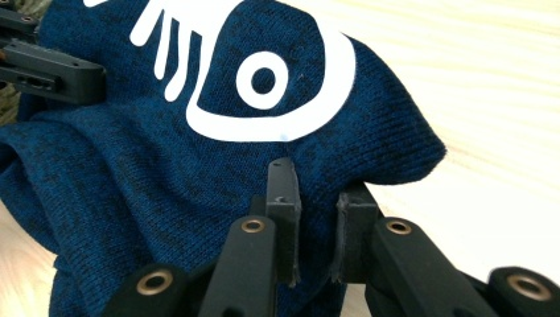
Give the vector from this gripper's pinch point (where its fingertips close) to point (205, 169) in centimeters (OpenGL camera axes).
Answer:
(-3.9, 0.2, -0.5)

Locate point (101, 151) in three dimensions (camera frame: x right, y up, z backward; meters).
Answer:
(-0.080, 0.003, -0.128)

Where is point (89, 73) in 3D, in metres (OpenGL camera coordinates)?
(-0.094, 0.042, -0.141)

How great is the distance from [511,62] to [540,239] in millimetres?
119

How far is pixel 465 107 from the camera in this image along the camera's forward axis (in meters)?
0.188

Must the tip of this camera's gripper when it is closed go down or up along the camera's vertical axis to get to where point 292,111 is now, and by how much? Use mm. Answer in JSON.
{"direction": "up", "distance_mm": 22}

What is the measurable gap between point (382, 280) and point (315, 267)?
25 millimetres

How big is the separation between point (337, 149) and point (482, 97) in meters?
0.163

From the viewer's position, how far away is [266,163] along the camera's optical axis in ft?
0.338

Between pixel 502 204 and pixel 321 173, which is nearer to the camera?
pixel 321 173

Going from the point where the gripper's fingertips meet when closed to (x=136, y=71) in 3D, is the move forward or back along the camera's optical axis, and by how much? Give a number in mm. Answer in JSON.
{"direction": "forward", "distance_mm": 37}

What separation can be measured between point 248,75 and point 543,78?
0.200 metres

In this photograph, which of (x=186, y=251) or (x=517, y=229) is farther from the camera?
(x=517, y=229)

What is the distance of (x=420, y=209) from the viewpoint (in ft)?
0.554

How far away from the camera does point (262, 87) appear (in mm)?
99

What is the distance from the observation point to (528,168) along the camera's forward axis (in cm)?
16.3

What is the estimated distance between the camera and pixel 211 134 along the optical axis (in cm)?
11.3

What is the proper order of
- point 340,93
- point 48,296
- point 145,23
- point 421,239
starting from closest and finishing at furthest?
point 421,239 < point 340,93 < point 145,23 < point 48,296

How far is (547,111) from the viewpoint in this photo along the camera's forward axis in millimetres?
174

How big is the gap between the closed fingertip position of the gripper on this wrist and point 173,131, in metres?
0.062

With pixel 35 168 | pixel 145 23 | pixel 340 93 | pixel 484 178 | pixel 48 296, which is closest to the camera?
pixel 340 93

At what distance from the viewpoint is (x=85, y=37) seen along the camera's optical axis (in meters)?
0.166

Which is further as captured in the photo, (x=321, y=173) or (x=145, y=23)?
(x=145, y=23)

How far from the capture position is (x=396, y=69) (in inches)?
8.45

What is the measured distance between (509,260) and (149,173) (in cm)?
18.0

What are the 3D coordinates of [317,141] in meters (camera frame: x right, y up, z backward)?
(0.012, 0.005, -0.088)

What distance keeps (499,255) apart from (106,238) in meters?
0.183
